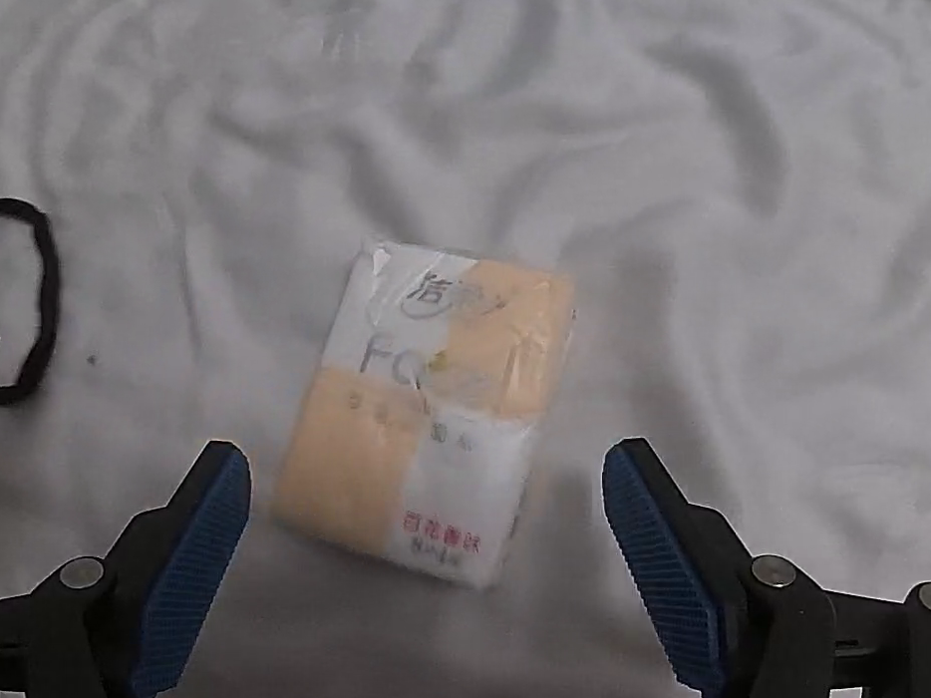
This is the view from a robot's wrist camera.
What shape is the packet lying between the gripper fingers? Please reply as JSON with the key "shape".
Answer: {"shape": "rectangular"}
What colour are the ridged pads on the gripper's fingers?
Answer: Dark blue
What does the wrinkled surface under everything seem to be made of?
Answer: It seems to be made of fabric, like a sheet or cloth.
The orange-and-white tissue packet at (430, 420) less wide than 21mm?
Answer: no
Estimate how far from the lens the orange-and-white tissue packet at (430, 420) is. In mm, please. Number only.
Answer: 126
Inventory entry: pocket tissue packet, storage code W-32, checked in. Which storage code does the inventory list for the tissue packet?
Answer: The inventory lists storage code W-32 for the tissue packet.
